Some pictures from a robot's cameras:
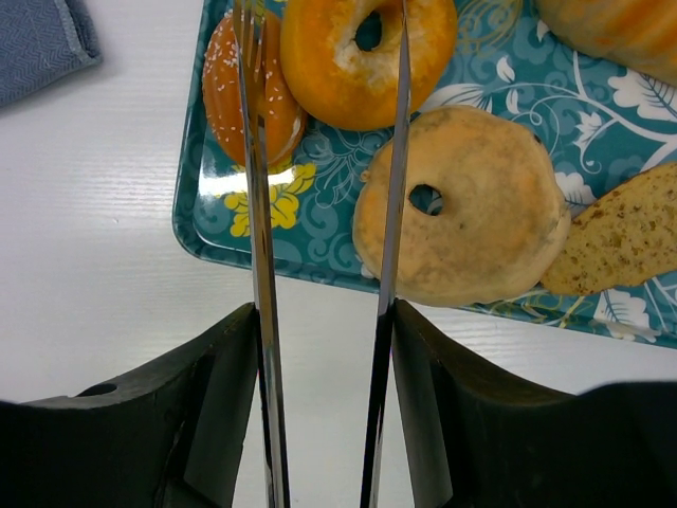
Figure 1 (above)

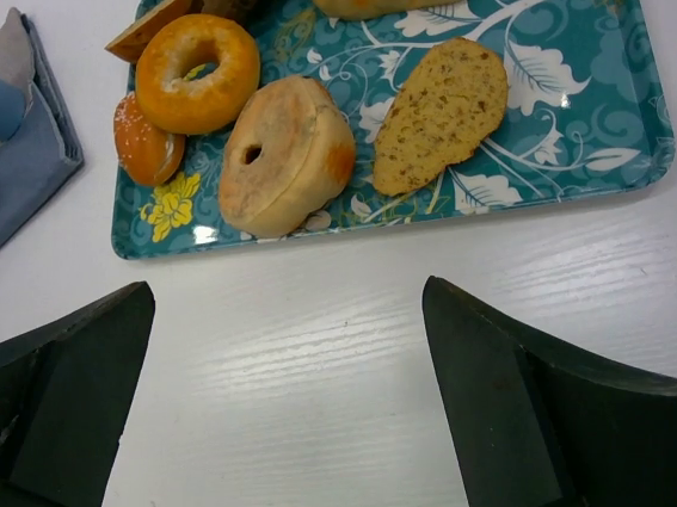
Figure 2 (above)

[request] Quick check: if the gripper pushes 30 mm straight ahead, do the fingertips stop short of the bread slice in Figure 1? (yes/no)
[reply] yes
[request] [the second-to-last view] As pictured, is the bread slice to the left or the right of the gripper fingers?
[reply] right
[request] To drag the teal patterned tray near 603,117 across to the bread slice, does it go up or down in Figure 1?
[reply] down
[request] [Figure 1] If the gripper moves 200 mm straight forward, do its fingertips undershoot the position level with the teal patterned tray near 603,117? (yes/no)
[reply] no
